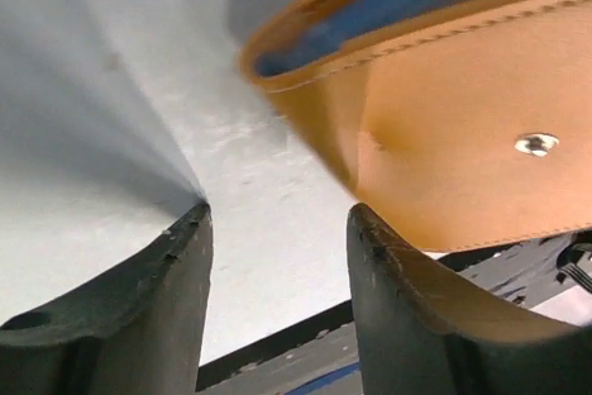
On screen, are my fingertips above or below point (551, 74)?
In the picture, the fingertips are below point (551, 74).
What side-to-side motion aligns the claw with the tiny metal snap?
Close to 2.4 inches to the right.
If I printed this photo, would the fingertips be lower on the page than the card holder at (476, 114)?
Yes.
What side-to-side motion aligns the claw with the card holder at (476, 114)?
Close to 1.7 inches to the right.
